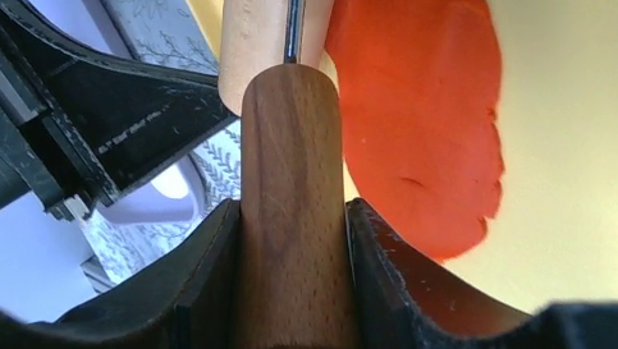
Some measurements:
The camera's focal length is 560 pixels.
Q1. In three-dimensional space, how far apart are the surface at x=445, y=238 and the surface at x=553, y=83?
A1. approx. 9.0 centimetres

Q2. In three-dimensional space, how far apart are the surface at x=425, y=133 and the surface at x=330, y=146?
A2. approx. 8.8 centimetres

Q3. In three-dimensional space, how far apart are the surface at x=305, y=47 and the surface at x=608, y=198?
A3. approx. 11.4 centimetres

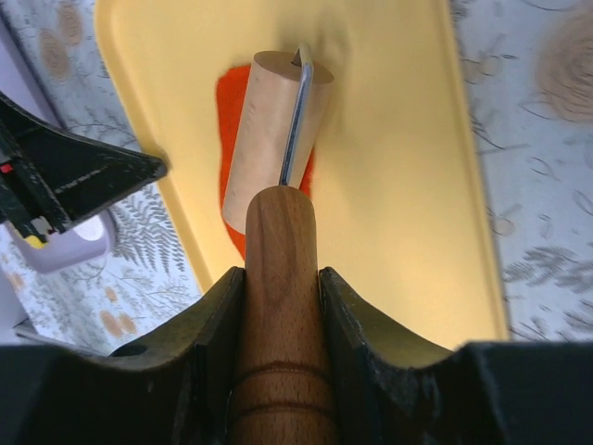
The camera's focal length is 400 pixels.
Q4. In three-dimensional space, how far apart are the surface at x=426, y=199 and the surface at x=245, y=163?
A4. approx. 9.6 centimetres

Q5. In three-dimensional space, how far apart are the surface at x=374, y=286 and the surface at x=69, y=245?
A5. approx. 35.0 centimetres

Q6. In three-dimensional space, how far apart are the surface at x=232, y=30 and the surface at x=524, y=291?
A6. approx. 21.2 centimetres

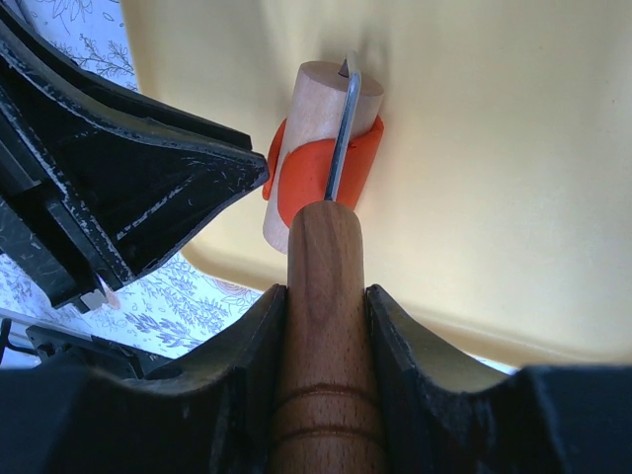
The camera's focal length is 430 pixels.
Q7. In three-dimensional space, how far apart are the surface at x=384, y=72 and the surface at x=320, y=219?
A7. approx. 9.5 centimetres

Q8. In three-dimensional space, how far apart are the surface at x=105, y=36 and the surface at x=585, y=195?
A8. approx. 29.6 centimetres

Q9. In three-dimensional space, how far apart are the surface at x=452, y=225 and the surface at x=54, y=170?
A9. approx. 17.9 centimetres

